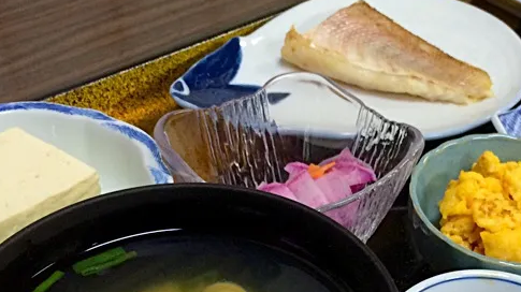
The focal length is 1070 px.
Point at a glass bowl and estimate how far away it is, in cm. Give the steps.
Position in the image: (293, 139)
Edges: (156, 126), (418, 156)
Size in pixels = √((418 − 156)² + (156 − 126)²) = 264 px
True size ≈ 11.6 cm
Distance from the camera = focal length × true size ÷ size in pixels = 1070 × 11.6 ÷ 264 = 47.0 cm
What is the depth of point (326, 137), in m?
0.47
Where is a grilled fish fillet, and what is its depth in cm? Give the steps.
Position in the image: (384, 57)
Edges: (287, 33), (491, 89)
Size in pixels = √((491 − 287)² + (89 − 33)²) = 212 px
True size ≈ 10.7 cm
Distance from the camera = focal length × true size ÷ size in pixels = 1070 × 10.7 ÷ 212 = 54.0 cm
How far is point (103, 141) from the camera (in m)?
0.45
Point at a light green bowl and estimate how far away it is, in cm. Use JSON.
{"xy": [507, 151], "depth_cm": 48.2}
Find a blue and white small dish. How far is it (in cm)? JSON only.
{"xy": [404, 11], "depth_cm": 59.7}
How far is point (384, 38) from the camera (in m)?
0.55
